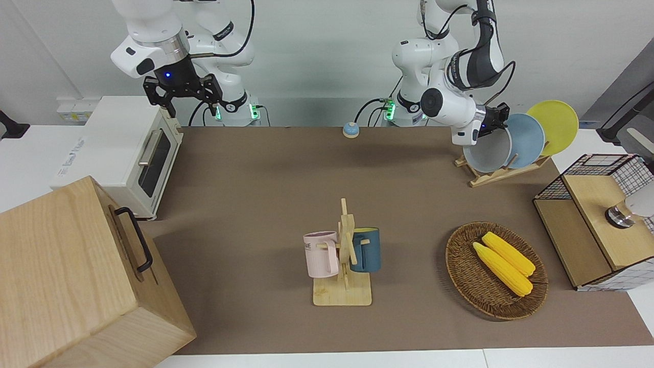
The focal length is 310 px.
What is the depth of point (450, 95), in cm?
78.0
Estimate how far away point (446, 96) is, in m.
0.774
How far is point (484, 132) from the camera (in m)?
0.973
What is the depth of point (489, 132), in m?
0.974
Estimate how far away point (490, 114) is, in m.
0.883
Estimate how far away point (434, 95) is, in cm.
78.4
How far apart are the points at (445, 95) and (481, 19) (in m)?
0.189
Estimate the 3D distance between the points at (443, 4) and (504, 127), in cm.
42.0
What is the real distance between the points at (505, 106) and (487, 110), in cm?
7.1
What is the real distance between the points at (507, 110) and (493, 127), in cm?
6.5
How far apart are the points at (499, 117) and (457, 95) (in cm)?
24.8
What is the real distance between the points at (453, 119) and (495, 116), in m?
0.196
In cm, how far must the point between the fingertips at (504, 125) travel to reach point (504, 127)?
1.0
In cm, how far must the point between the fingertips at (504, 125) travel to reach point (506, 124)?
1.6
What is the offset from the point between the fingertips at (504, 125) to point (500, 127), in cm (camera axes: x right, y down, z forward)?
-2.3, 0.9, -2.1
